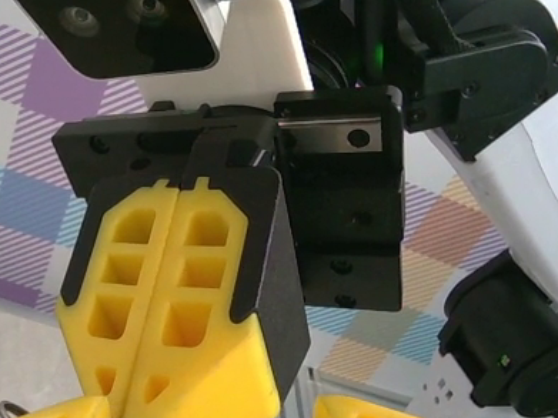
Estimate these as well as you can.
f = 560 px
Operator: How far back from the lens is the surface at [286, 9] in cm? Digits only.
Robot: 14.6
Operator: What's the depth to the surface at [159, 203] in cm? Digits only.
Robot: 13.6
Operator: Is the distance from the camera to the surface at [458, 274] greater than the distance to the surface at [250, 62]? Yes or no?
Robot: yes
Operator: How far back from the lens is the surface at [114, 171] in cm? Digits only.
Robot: 16.5
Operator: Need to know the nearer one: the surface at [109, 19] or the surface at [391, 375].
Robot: surface at [109, 19]
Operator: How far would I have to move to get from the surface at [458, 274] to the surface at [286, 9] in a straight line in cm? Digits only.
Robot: 74.6
